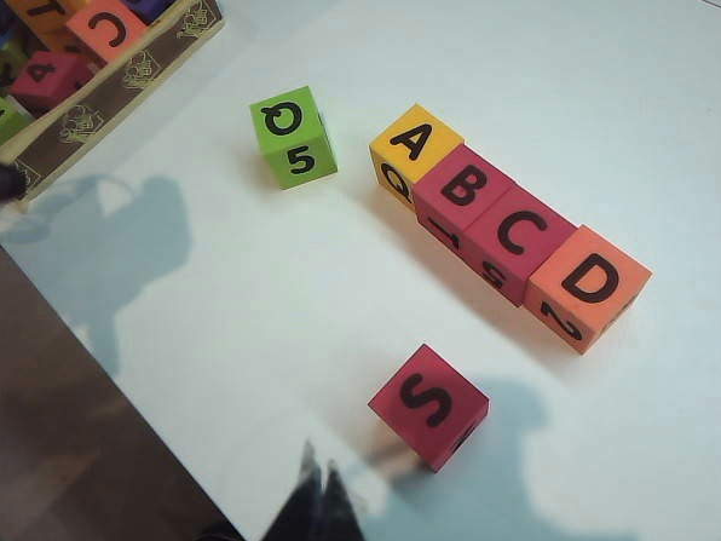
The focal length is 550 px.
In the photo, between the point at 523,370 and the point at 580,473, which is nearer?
the point at 580,473

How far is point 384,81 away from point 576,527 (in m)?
0.373

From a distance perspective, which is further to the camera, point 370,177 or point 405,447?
point 370,177

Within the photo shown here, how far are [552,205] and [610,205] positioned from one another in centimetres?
4.0

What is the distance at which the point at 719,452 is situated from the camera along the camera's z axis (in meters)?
0.323

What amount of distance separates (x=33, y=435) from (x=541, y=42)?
130.7cm

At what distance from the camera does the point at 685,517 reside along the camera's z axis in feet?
1.029

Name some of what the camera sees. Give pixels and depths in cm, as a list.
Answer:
- cube (415, 144): 39.3 cm
- white table (657, 126): 41.7 cm

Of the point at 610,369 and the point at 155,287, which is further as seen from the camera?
the point at 155,287

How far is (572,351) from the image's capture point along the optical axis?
1.191ft

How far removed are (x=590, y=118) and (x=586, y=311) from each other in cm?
18.8

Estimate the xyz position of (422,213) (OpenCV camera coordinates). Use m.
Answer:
(0.045, -0.041, 0.399)

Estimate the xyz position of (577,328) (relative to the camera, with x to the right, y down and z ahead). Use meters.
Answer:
(0.132, 0.035, 0.333)

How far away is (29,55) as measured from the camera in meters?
0.550

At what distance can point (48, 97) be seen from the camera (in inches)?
19.14

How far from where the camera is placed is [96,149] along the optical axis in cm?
52.2

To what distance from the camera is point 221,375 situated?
405 millimetres

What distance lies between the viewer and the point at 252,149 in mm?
485
